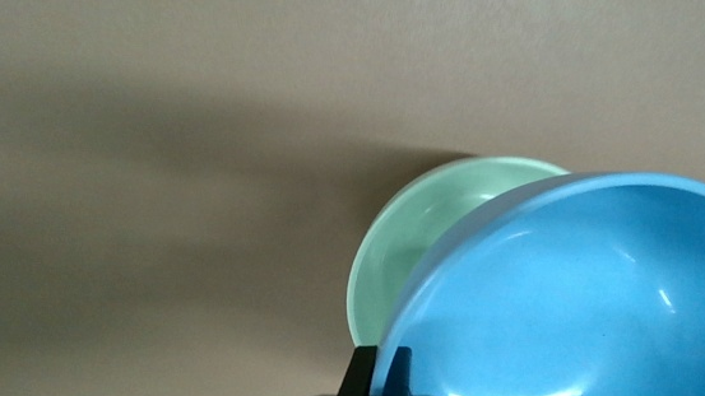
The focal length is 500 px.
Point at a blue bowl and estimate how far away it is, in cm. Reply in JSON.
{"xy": [621, 311], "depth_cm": 15.7}
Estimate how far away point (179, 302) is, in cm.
26.6
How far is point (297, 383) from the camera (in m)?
0.29
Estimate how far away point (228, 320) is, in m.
0.27
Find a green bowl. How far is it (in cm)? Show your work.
Pixel: (437, 199)
Opposite edges: (347, 304), (511, 157)
Size in pixels = √((511 - 347)² + (304 - 157)²) = 220 px
Real size ≈ 9.9 cm
Distance from the camera = focal length × real size / size in pixels = 500 × 9.9 / 220 = 22.5 cm
